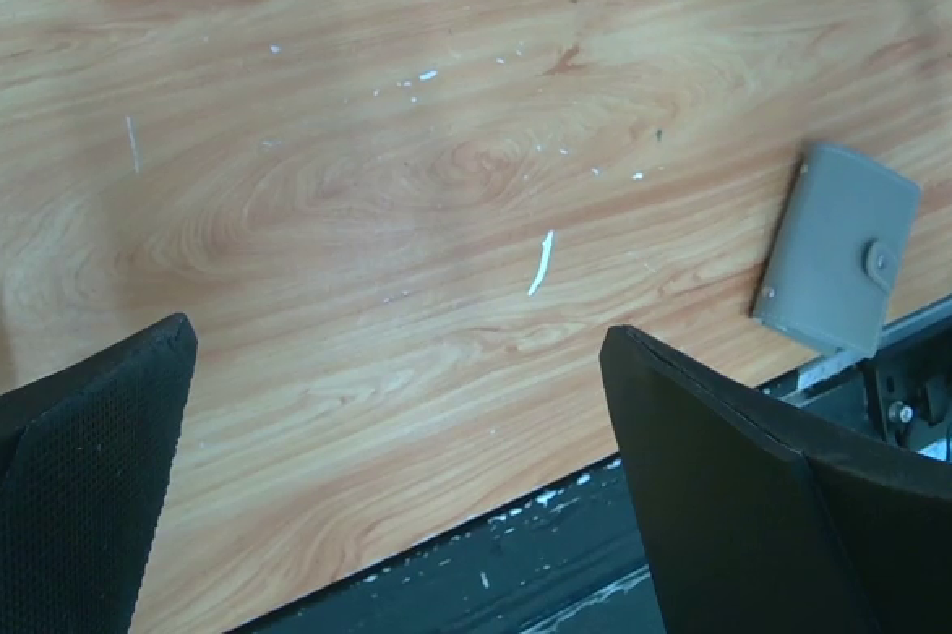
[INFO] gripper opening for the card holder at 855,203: 2.8 inches
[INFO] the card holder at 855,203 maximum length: 4.3 inches
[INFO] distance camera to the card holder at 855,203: 15.2 inches
